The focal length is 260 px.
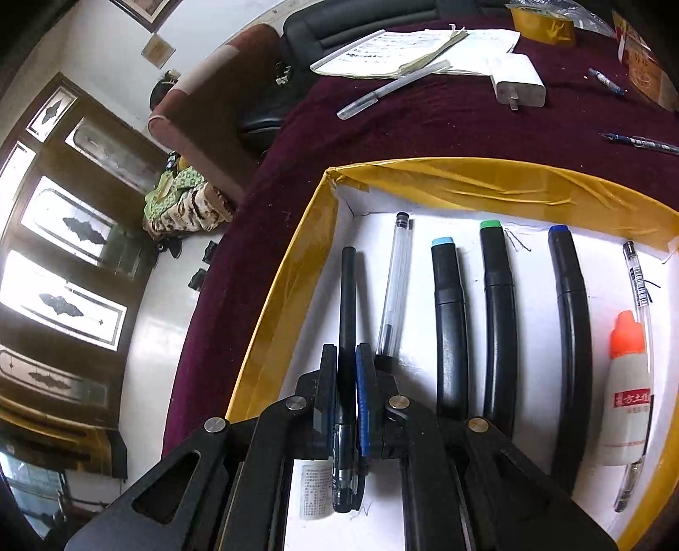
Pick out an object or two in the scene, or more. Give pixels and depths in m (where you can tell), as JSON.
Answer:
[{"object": "white pen", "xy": [391, 89], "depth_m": 0.210}, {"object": "white charger", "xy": [516, 83]}, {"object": "glue bottle", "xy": [624, 399]}, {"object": "clear pen", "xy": [397, 280]}, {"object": "black pen", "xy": [347, 297], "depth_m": 0.139}, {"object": "yellow-rimmed tray", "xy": [297, 271], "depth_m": 0.139}]

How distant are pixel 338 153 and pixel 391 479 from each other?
0.780 feet

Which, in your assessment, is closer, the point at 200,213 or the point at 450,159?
the point at 450,159

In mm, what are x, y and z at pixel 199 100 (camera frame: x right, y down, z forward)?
(-604, -792, 773)

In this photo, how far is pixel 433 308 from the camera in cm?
12.5

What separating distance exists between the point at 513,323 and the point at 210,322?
21.2cm

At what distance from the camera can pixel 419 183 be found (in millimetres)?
124

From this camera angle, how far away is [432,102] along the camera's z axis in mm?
183

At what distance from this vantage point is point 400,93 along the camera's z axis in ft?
0.682

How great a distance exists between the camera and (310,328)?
152 mm

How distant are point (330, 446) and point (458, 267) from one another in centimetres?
9.8

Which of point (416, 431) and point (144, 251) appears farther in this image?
point (144, 251)

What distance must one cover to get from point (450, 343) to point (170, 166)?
2.095m

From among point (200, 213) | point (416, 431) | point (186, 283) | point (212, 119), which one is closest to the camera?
point (416, 431)

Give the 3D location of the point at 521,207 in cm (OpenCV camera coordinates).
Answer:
(9.2, -4.0, 10.5)

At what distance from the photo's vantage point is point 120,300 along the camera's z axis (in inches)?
77.37

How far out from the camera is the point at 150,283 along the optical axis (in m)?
2.183

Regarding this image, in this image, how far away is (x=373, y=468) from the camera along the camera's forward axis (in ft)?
0.348
